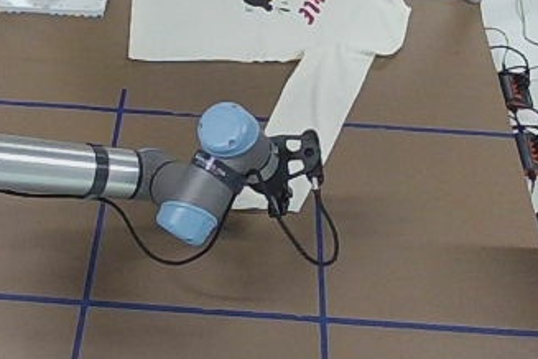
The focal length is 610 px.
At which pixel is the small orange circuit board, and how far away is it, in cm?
(514, 83), 138.1 cm
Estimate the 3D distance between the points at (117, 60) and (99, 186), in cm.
52.3
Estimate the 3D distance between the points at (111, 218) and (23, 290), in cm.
19.5
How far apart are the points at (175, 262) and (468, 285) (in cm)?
50.5
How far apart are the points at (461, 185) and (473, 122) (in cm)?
15.8
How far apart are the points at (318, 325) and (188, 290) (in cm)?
22.3
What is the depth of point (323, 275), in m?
1.052
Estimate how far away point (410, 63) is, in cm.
133.6
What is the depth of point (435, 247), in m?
1.083
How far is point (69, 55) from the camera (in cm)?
134.1
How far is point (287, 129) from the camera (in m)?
1.225
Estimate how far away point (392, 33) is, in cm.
137.6
